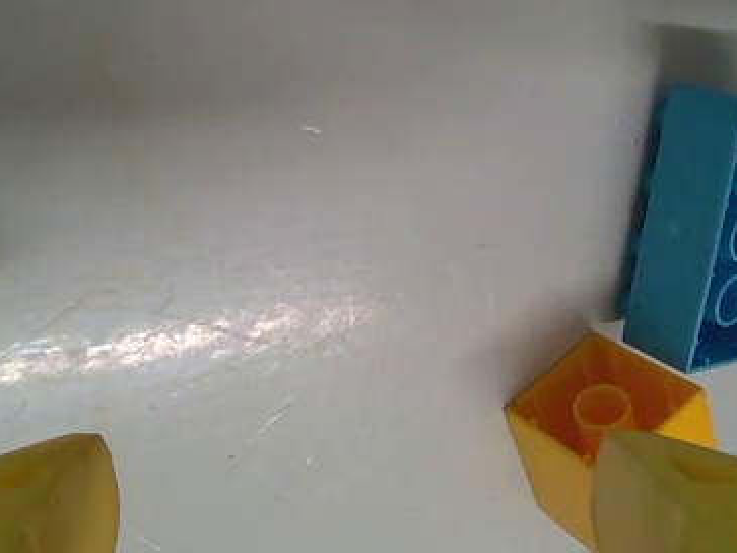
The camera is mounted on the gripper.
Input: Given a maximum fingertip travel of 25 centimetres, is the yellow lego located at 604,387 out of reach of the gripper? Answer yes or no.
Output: no
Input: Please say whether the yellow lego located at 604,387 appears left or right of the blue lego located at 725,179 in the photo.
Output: left
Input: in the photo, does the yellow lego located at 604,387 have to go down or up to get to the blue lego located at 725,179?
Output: up
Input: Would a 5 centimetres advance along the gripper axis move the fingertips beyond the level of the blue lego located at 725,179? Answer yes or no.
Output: no
